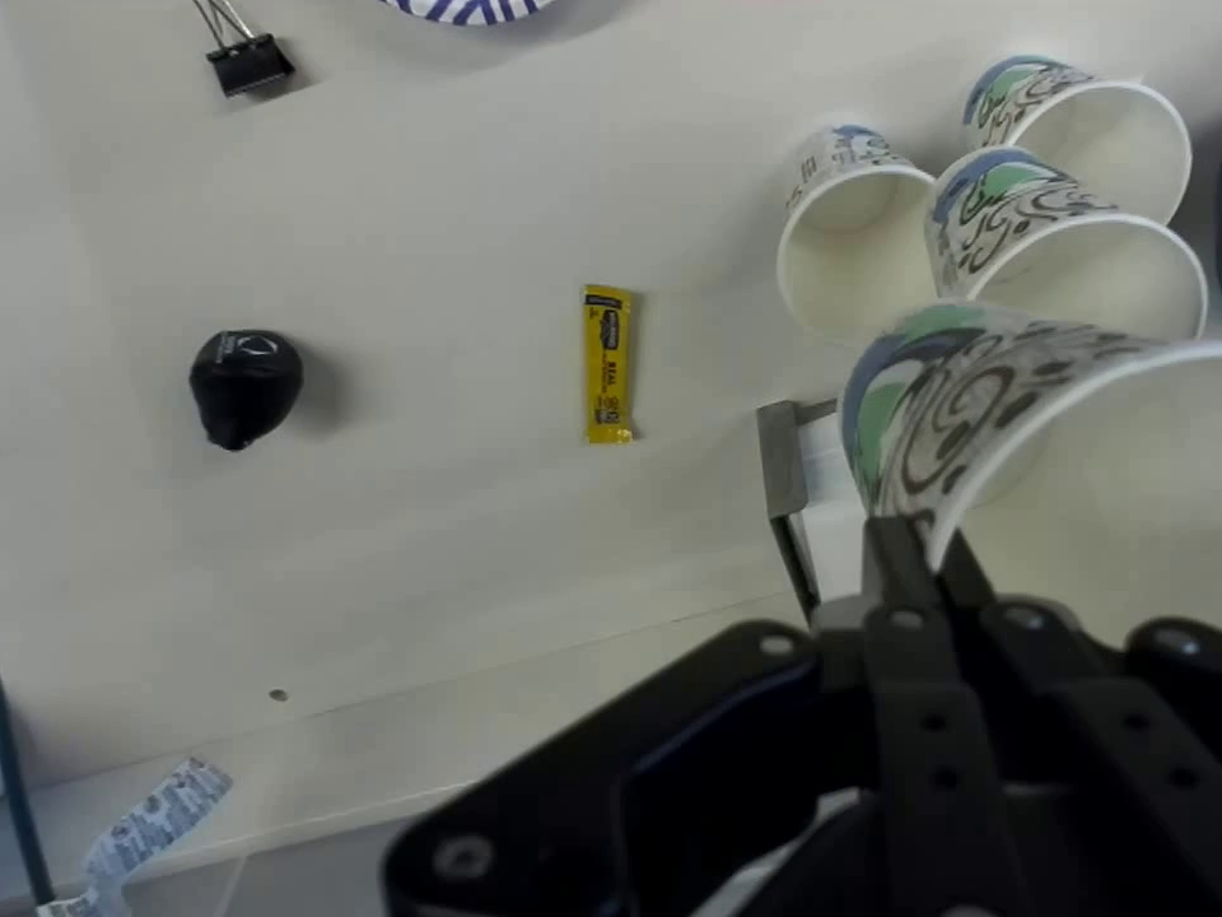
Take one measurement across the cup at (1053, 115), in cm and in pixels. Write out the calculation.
Real size ≈ 11.3 cm
Endpoints: (976, 85), (1189, 169)
Size in the image = sqrt((1189 - 976)^2 + (169 - 85)^2) = 229 px
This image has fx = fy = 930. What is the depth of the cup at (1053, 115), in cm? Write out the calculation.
Depth = focal length * real size / size in the image = 930 * 11.3 / 229 = 45.9 cm
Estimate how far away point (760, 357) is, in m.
0.582
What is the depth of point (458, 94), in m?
0.474
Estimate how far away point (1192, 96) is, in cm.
50.1
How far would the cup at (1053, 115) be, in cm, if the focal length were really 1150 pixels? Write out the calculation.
Depth = focal length * real size / size in the image = 1150 * 11.3 / 229 = 56.7 cm
